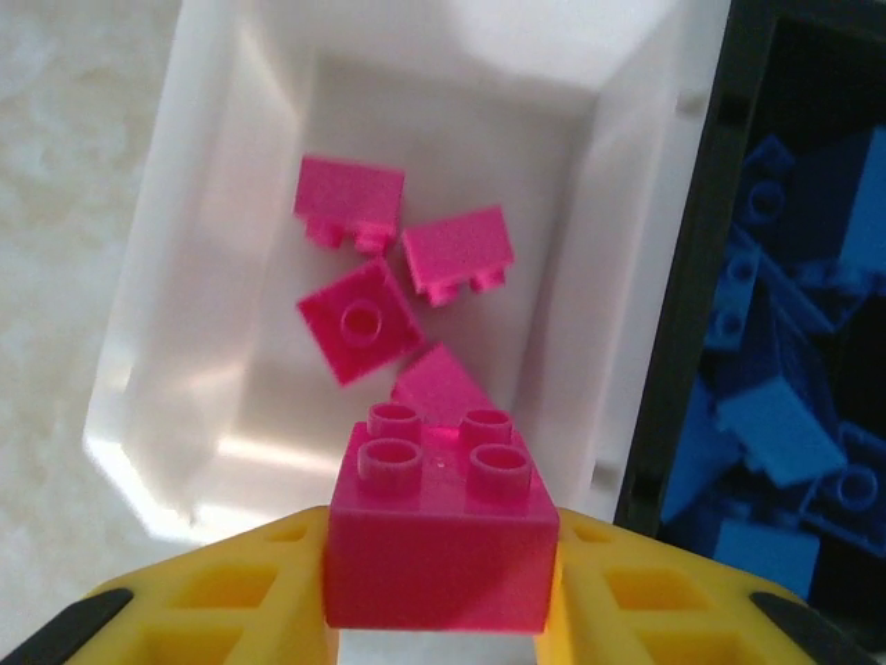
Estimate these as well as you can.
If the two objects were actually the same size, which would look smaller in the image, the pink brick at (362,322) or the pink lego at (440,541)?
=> the pink brick
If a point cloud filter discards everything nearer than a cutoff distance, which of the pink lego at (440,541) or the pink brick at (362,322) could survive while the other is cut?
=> the pink brick
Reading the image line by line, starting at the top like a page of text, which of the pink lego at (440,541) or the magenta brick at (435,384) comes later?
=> the pink lego
